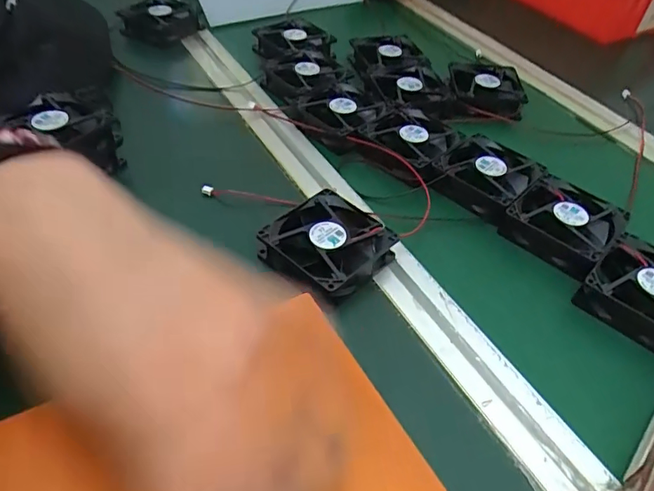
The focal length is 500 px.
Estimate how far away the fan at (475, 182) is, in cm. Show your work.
Edges: (444, 154), (517, 198)
Actual span ≈ 8.0 cm
Span in pixels = √((517 - 444)² + (198 - 154)²) = 85 px
Depth = focal length · actual span / span in pixels = 500 · 8.0 / 85 = 47.1 cm
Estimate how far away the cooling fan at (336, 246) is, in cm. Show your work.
Edges: (276, 218), (372, 278)
Actual span ≈ 8.8 cm
Span in pixels = √((372 - 276)² + (278 - 218)²) = 113 px
Depth = focal length · actual span / span in pixels = 500 · 8.8 / 113 = 38.9 cm
